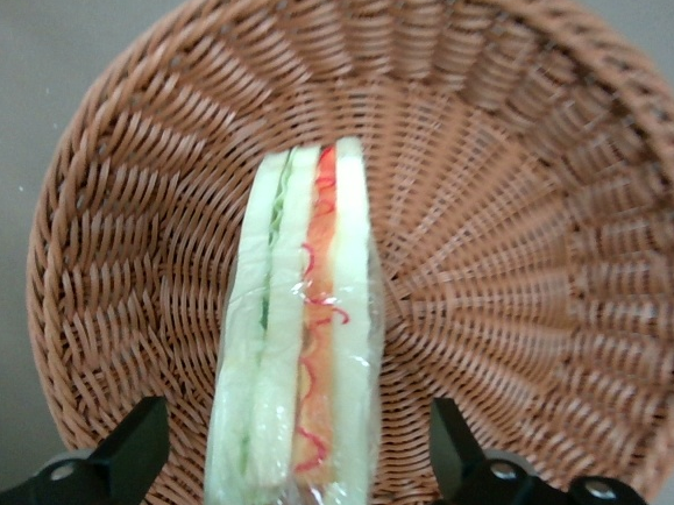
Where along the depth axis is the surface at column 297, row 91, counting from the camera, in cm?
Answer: 21.5
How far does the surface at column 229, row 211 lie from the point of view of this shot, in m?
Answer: 0.229
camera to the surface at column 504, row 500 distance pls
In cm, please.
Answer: 9.3
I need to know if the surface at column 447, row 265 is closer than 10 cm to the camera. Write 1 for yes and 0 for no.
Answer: 0
